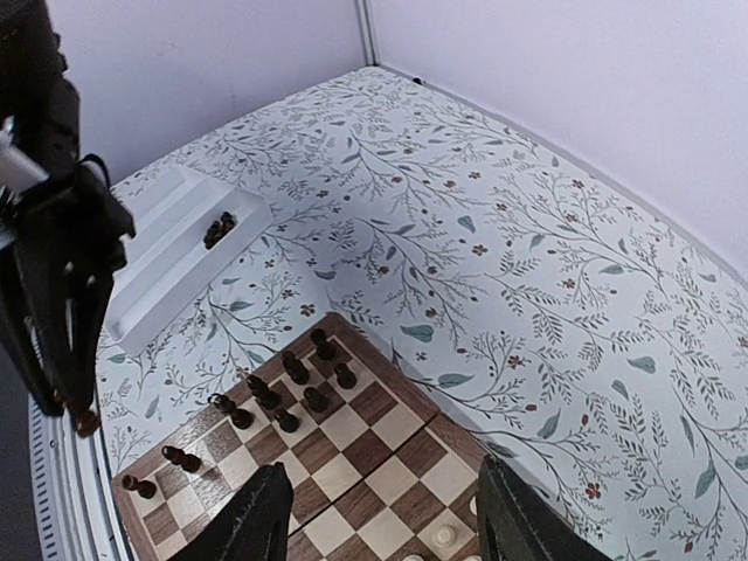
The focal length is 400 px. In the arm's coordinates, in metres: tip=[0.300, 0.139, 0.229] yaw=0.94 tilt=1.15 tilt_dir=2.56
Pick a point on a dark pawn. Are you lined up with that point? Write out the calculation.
Dark pawn: pixel (146, 490)
Where the gripper would land if lowered straight down: (415, 530)
Error right in the image ≈ -0.228 m
Error up in the image ≈ 0.018 m
Image right, in the arm's axes = (cos(yaw), sin(yaw)) = (cos(0.94), sin(0.94)) = (0.590, 0.808)
Image up, in the arm's axes = (-sin(yaw), cos(yaw)) = (-0.808, 0.590)
Move = error right × image right + error up × image up = -0.228 × (0.590, 0.808) + 0.018 × (-0.808, 0.590) = (-0.149, -0.174) m
Goal = tip + move = (0.300, 0.139) + (-0.149, -0.174) = (0.151, -0.035) m
Distance to move = √((-0.149)² + (-0.174)²) = 0.229 m
Lined up (within 0.02 m)? 0.229 ≥ 0.02, so no
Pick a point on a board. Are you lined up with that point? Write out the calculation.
Board: pixel (341, 447)
Where the gripper would land if lowered straight down: (415, 530)
Error right in the image ≈ -0.055 m
Error up in the image ≈ 0.068 m
Image right, in the arm's axes = (cos(yaw), sin(yaw)) = (cos(0.94), sin(0.94)) = (0.590, 0.808)
Image up, in the arm's axes = (-sin(yaw), cos(yaw)) = (-0.808, 0.590)
Move = error right × image right + error up × image up = -0.055 × (0.590, 0.808) + 0.068 × (-0.808, 0.590) = (-0.087, -0.004) m
Goal = tip + move = (0.300, 0.139) + (-0.087, -0.004) = (0.213, 0.135) m
Distance to move = √((-0.087)² + (-0.004)²) = 0.087 m
Lined up (within 0.02 m)? 0.087 ≥ 0.02, so no
